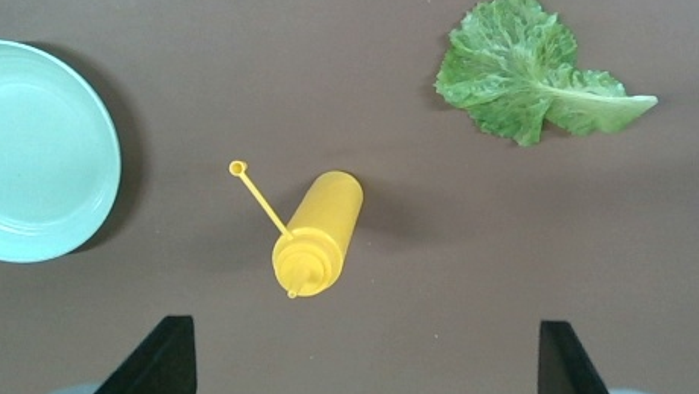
<question>Which way, right or left in the camera's view, would the yellow squeeze bottle @ column 313, row 242 move if kicked on the side turned away from the green lettuce leaf?</question>
<answer>Right.</answer>
<question>To keep a tool well away from the green lettuce leaf, on which side of the yellow squeeze bottle @ column 313, row 242 should it wait, right or left in the image?</question>
<answer>Left.</answer>
